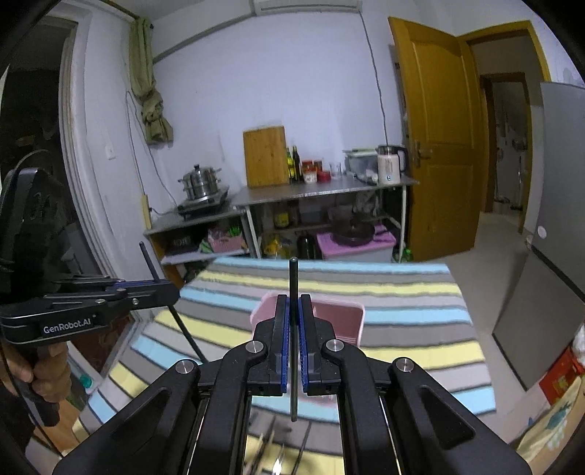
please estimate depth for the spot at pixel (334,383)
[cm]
6.4 cm
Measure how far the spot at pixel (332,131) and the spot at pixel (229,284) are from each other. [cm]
141.8 cm
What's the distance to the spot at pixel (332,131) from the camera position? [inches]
60.0 in
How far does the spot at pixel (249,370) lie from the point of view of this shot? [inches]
2.7 in
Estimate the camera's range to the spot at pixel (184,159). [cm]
156.6 cm
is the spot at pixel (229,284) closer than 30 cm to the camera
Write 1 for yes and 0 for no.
0
